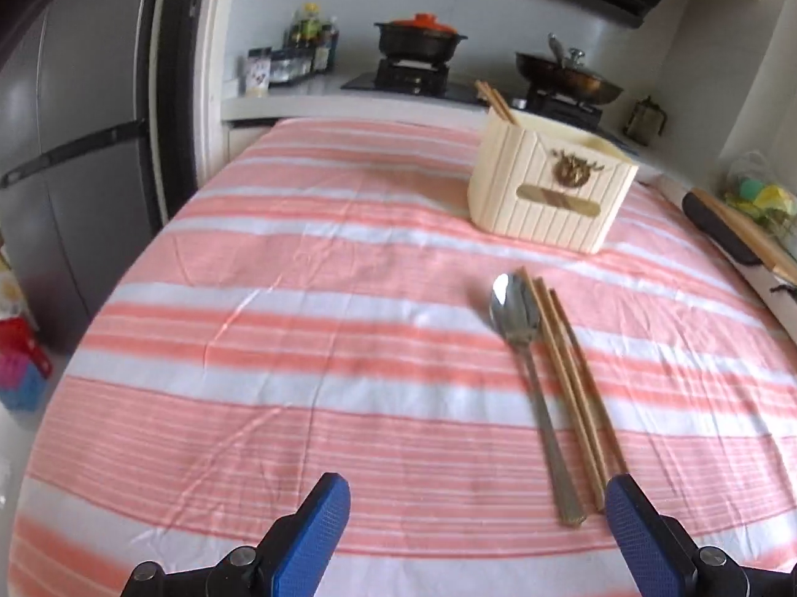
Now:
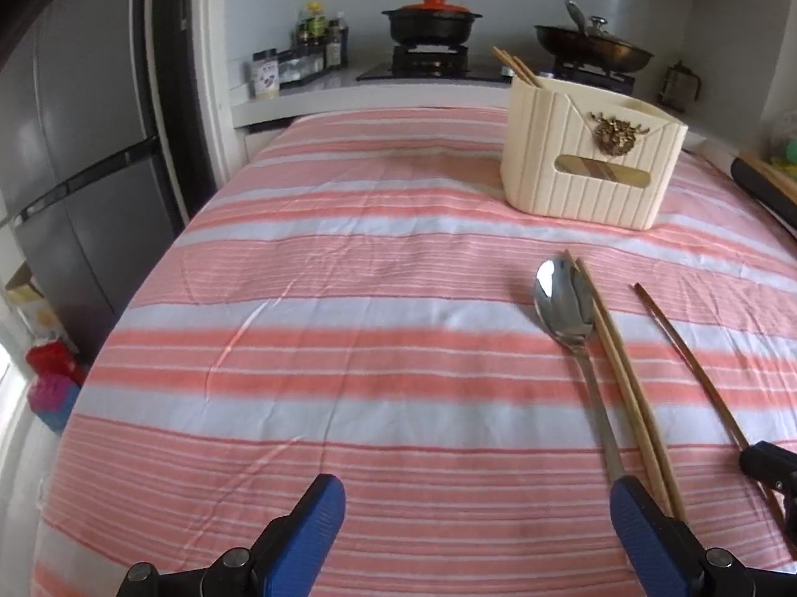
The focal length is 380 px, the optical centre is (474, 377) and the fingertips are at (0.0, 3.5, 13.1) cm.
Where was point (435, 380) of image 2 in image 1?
[404, 364]
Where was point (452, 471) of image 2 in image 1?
[417, 436]
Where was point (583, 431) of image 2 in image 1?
[524, 413]
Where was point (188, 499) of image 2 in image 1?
[187, 453]
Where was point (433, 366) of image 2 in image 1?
[403, 354]
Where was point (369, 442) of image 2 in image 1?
[351, 409]
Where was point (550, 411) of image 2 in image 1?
[498, 395]
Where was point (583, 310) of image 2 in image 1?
[529, 317]
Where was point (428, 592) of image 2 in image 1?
[399, 530]
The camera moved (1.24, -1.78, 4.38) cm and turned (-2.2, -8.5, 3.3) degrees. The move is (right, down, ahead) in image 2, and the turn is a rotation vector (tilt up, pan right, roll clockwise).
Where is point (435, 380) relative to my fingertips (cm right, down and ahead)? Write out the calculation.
Same point in image 1: (404, 364)
Lens distortion: small
Without the rotation = (404, 364) rotated by (2.2, 8.5, -3.3) degrees = (460, 352)
Parallax in y = 352 − 380 = -28 px
Pixels from centre = 352 − 377 = -25 px
Depth = (focal length × move down − pixels from centre × move ahead) / parallax = (380 × (-1.78) − (-25) × 4.38) / (-28) = (-676.4 − (-109.5)) / (-28) = -566.9 / (-28) = 20.2 cm
Right of the camera = (x − centre x) × depth / focal length = (435 − 474) × 20.2 / 380 = -2.1 cm
Down from the camera = (y − centre y) × depth / focal length = (380 − 377) × 20.2 / 380 = 0.2 cm
From the fingertips = (right, down, depth) − fingertips = (-2.1, 0.2, 20.2) − (0.0, 3.5, 13.1) = (-2.1, -3.3, 7.1) cm
Would closing now pinch that exact spot? no
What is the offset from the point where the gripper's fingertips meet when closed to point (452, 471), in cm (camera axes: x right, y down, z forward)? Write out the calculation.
Same point in image 1: (417, 436)
Lens distortion: small
Without the rotation = (417, 436) rotated by (2.2, 8.5, -3.3) degrees = (477, 422)
Parallax in y = 422 − 471 = -49 px
Pixels from centre = 422 − 377 = 45 px
Depth = (focal length × move down − pixels from centre × move ahead) / parallax = (380 × (-1.78) − 45 × 4.38) / (-49) = (-676.4 − 197.1) / (-49) = -873.5 / (-49) = 17.8 cm
Right of the camera = (x − centre x) × depth / focal length = (452 − 474) × 17.8 / 380 = -1.0 cm
Down from the camera = (y − centre y) × depth / focal length = (471 − 377) × 17.8 / 380 = 4.4 cm
From the fingertips = (right, down, depth) − fingertips = (-1.0, 4.4, 17.8) − (0.0, 3.5, 13.1) = (-1.0, 0.9, 4.7) cm
Would closing now pinch that exact spot? no
